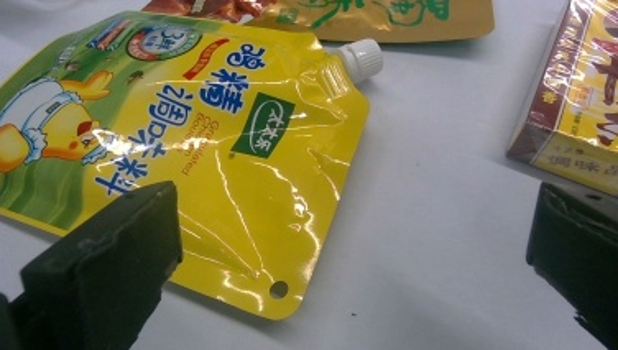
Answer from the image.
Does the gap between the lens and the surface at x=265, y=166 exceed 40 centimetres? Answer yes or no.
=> No
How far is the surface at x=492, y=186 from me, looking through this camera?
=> 15.9 centimetres
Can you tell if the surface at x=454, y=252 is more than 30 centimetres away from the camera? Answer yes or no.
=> No
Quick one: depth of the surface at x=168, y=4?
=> 25.5 centimetres
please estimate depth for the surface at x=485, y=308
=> 13.1 centimetres
